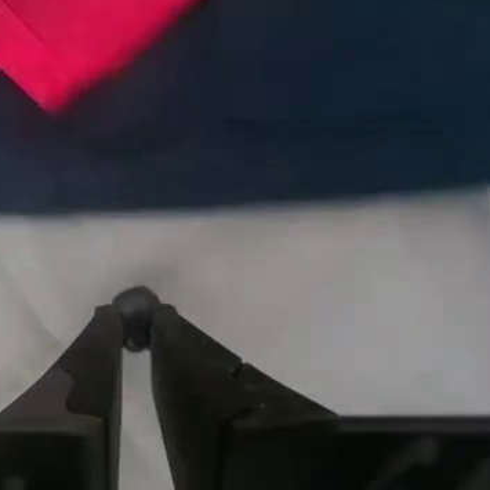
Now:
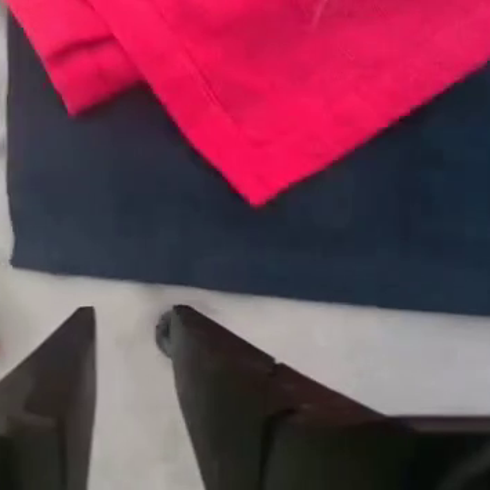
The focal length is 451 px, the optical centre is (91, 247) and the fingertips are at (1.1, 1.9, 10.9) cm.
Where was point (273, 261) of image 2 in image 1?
[86, 175]
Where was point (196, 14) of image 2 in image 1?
out of view
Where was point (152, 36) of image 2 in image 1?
out of view
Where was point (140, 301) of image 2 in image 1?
out of view
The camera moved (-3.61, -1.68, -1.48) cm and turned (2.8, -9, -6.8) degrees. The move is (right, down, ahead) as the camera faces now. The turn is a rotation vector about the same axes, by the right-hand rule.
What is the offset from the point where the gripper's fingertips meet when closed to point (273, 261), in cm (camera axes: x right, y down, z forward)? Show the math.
Same point in image 1: (86, 175)
Lens distortion: small
With the camera's turn undone = (86, 175) rotated by (-2.8, 9, 6.8) degrees = (164, 201)
Shift in x = 164 - 273 = -109 px
Pixels from centre = 164 - 91 = 73 px
Depth = (focal length · move right - pixels from centre · move ahead) / shift = (451 · (-3.61) - 73 · (-1.48)) / (-109) = (-1628.11 - (-108.04)) / (-109) = -1520.07 / (-109) = 13.9 cm
Right of the camera = (x - centre x) · depth / focal length = (273 - 91) · 13.9 / 451 = 5.6 cm
Down from the camera = (y - centre y) · depth / focal length = (261 - 247) · 13.9 / 451 = 0.4 cm
From the fingertips = (right, down, depth) - fingertips = (5.6, 0.4, 13.9) - (1.1, 1.9, 10.9) = (4.5, -1.5, 3.0) cm
Would the fingertips close on that exact spot? no
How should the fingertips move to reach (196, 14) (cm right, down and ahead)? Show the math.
Same point in image 1: out of view, so can't triangulate
Depth ≈ 12.9 cm
Right of the camera = (x - centre x) · depth / focal length = (196 - 91) · 12.9 / 451 = 3.0 cm
Down from the camera = (y - centre y) · depth / focal length = (14 - 247) · 12.9 / 451 = -6.7 cm
From the fingertips = (right, down, depth) - fingertips = (3.0, -6.7, 12.9) - (1.1, 1.9, 10.9) = (1.9, -8.6, 2.0) cm
Would the fingertips close on that exact spot? no
